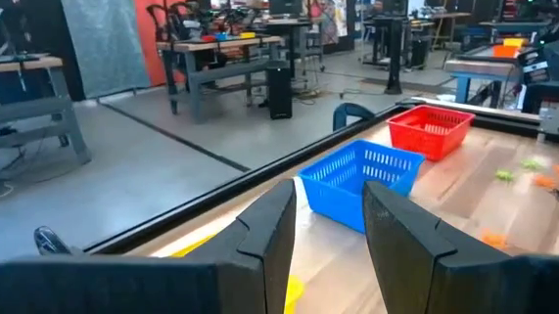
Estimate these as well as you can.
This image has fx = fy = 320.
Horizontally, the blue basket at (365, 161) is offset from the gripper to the right.
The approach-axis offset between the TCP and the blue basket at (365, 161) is 36.5 cm.
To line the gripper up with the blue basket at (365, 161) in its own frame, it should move 8.7 cm to the right and 14.8 cm down.
